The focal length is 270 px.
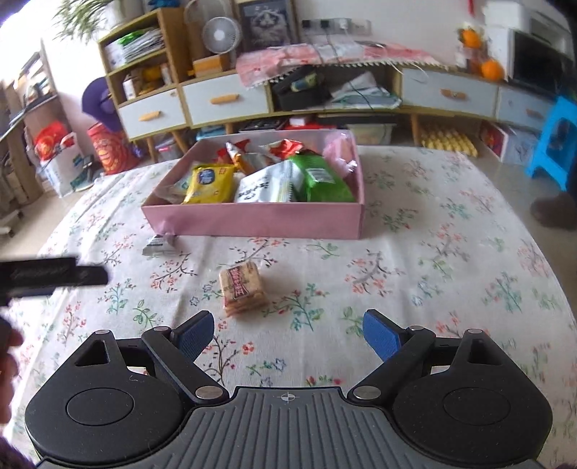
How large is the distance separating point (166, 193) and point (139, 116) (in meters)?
1.09

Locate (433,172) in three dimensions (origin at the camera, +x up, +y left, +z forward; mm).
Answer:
(113, -213, 347)

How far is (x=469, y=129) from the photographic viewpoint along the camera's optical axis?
3.645 ft

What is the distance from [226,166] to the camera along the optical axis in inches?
12.75

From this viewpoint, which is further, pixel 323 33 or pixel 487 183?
pixel 323 33

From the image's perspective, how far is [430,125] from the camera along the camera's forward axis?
1.07m

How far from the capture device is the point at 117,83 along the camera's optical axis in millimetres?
924

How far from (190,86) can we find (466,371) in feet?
4.02

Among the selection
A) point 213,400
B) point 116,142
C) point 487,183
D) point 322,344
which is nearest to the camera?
point 213,400

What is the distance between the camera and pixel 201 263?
0.876ft

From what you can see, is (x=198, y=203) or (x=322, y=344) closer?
(x=322, y=344)

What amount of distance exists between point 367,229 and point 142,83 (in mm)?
1352

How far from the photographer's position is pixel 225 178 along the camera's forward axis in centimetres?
30.3

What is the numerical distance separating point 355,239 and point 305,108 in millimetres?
901

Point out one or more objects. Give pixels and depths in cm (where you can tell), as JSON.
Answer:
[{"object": "tan cracker pack", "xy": [242, 288], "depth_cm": 21.6}, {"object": "small blue-and-white packet", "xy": [157, 245], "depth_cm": 27.7}, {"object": "blue stool", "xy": [551, 141]}, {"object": "pink box", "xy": [252, 220], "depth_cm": 27.0}]

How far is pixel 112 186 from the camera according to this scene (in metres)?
0.45

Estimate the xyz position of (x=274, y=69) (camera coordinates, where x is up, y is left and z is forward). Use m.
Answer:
(0.690, 0.059, 0.869)

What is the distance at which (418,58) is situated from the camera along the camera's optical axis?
0.76 meters
